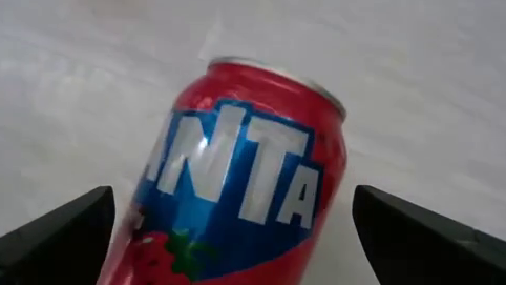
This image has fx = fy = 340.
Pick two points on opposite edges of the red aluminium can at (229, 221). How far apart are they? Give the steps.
Physical span: about 5.5 cm
Edge pixels: (138, 184), (310, 254)
Span in the image = sqrt((310 - 138)^2 + (254 - 184)^2) = 186 px
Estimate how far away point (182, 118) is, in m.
0.102
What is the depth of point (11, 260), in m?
0.061
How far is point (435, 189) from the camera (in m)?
0.150
